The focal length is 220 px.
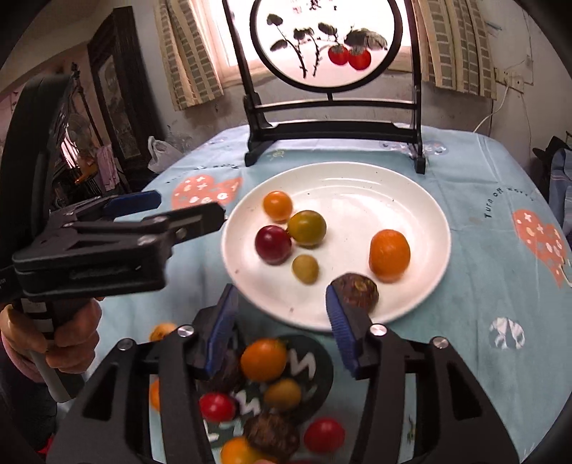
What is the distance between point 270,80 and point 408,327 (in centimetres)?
113.2

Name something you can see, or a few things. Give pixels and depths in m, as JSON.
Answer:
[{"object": "dark patterned dish", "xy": [315, 361], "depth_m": 0.157}, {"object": "dark brown fruit", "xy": [358, 287], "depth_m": 0.165}, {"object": "white plate", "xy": [393, 186], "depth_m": 0.271}]

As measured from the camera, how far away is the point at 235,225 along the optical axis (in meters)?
0.261

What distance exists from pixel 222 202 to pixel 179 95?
938 mm

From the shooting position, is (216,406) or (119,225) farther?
(216,406)

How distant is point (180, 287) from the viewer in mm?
241

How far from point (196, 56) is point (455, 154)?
46.73 inches

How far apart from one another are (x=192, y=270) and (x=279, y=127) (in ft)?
1.134

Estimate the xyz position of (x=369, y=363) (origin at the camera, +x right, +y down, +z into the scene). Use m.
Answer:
(0.030, 0.045, 0.063)

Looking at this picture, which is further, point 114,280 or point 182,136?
point 182,136

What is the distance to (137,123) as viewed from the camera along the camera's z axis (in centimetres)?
110.5

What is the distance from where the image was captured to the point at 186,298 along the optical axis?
22.7 cm

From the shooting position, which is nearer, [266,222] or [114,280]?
[114,280]

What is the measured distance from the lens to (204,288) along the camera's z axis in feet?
0.764

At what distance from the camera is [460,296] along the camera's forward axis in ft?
0.505

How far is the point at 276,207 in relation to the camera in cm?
26.3

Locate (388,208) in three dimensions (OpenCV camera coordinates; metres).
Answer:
(0.137, -0.032, 0.261)

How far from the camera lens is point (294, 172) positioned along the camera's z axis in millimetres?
319
